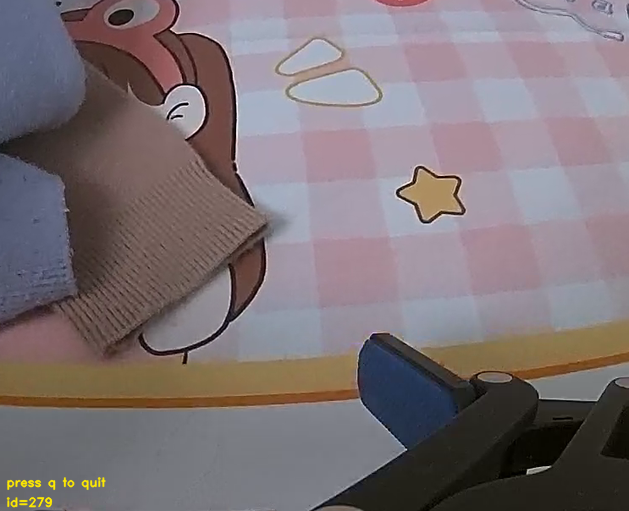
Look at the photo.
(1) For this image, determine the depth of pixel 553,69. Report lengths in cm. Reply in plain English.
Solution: That's 26.4cm.
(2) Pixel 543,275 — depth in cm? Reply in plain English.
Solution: Close to 20.5cm.
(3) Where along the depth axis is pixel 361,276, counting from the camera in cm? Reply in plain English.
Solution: 20.4cm from the camera.
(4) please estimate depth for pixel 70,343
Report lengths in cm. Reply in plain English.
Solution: Approximately 18.7cm.
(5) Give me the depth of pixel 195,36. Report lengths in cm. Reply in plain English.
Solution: 27.4cm or so.
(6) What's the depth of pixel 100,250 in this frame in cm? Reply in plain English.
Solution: Its depth is about 19.9cm.
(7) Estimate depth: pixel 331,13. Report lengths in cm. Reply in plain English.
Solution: 28.4cm.
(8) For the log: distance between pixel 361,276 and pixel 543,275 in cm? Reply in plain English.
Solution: Estimated: 6.3cm.
